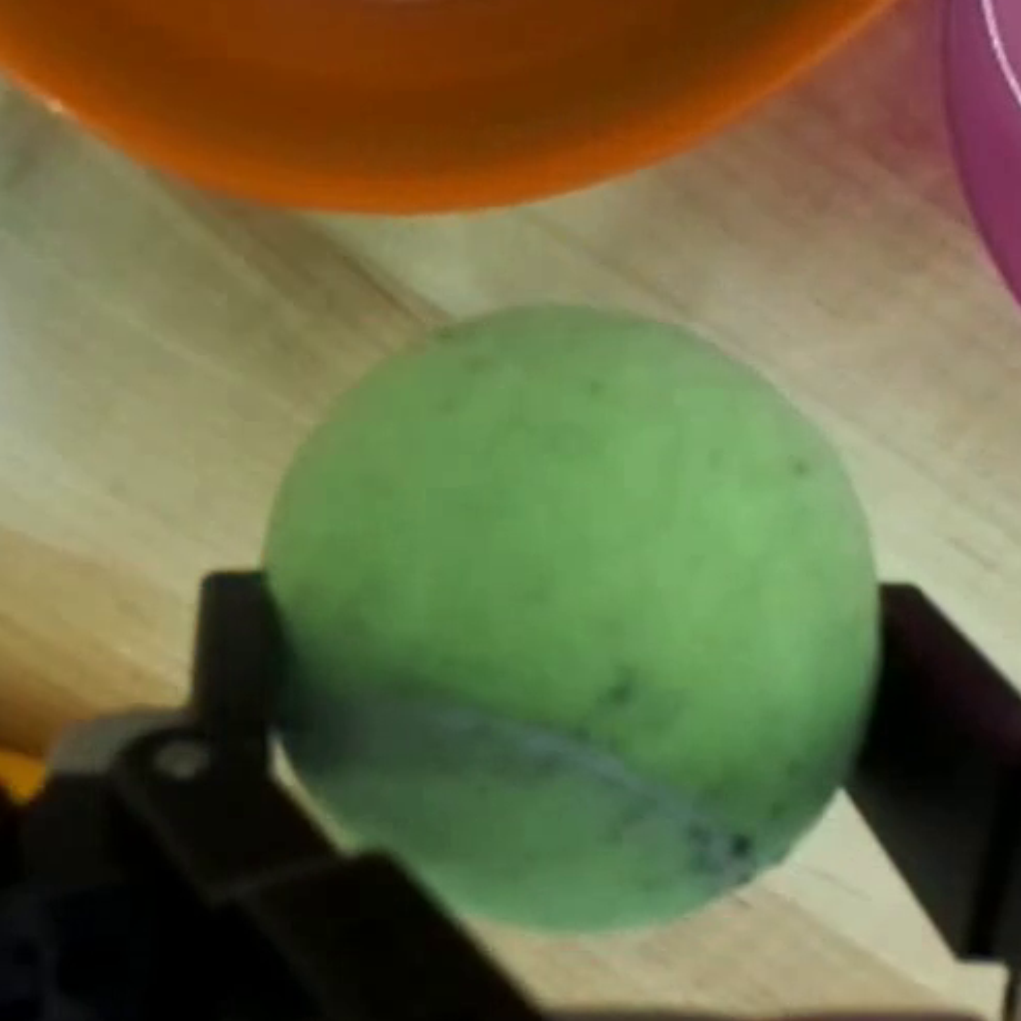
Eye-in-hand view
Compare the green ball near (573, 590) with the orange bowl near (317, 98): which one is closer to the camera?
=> Between the green ball near (573, 590) and the orange bowl near (317, 98), the one closer to the camera is the green ball.
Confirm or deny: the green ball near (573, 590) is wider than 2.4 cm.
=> yes
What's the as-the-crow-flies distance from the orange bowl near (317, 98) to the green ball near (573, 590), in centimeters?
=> The real-world distance between the orange bowl near (317, 98) and the green ball near (573, 590) is approximately 6.1 cm.
